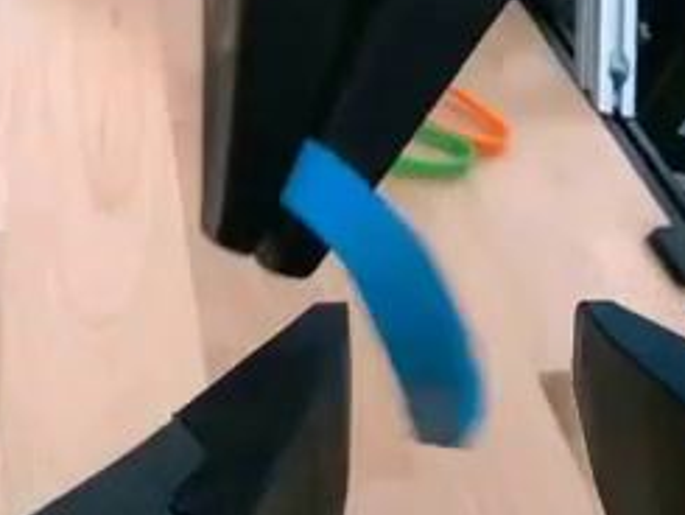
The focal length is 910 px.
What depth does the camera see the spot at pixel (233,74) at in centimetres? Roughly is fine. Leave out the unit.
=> 8
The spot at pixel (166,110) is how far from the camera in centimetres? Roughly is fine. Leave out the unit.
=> 29
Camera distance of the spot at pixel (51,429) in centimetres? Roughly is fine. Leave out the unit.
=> 20
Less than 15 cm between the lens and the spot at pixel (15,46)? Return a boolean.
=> false
